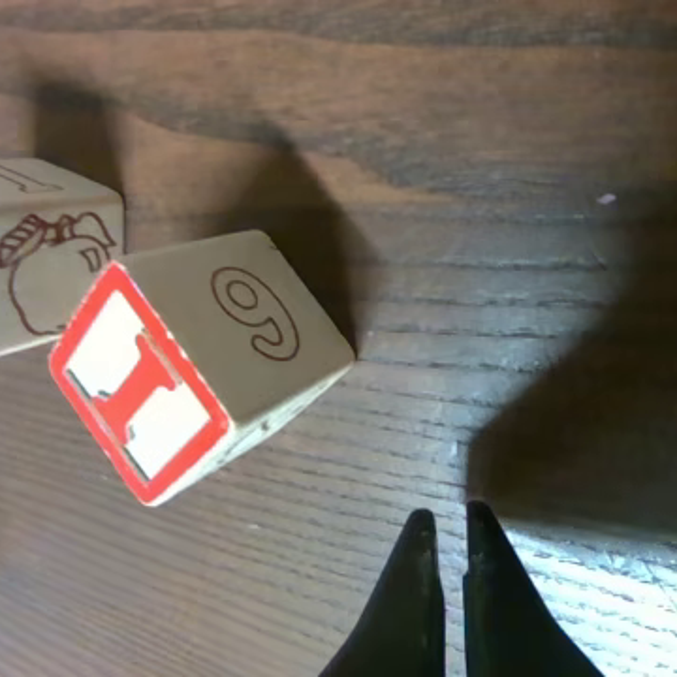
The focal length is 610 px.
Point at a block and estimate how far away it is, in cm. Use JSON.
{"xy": [202, 348], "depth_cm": 8.4}
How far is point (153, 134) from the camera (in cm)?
11.4
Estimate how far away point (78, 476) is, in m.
0.160
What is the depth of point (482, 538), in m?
0.081
